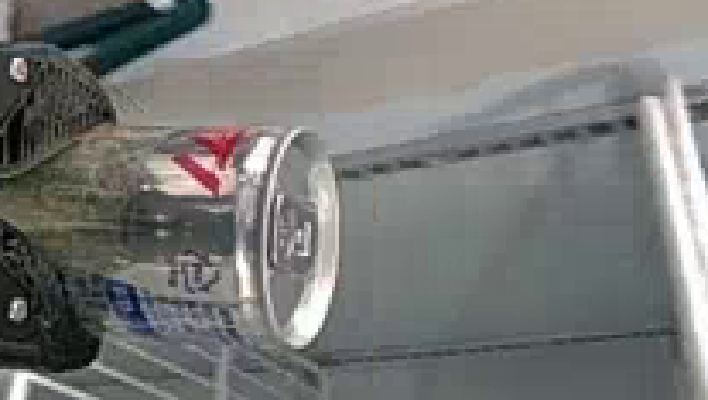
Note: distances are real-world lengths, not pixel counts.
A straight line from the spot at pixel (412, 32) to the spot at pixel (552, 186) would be 12.8 centimetres long.
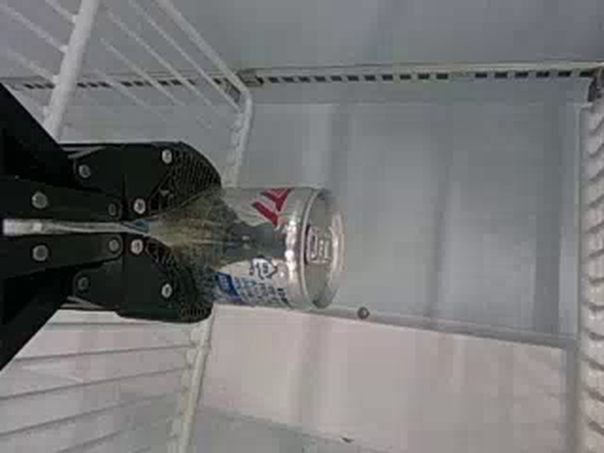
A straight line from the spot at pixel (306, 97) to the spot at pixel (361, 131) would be 5.9 centimetres long.
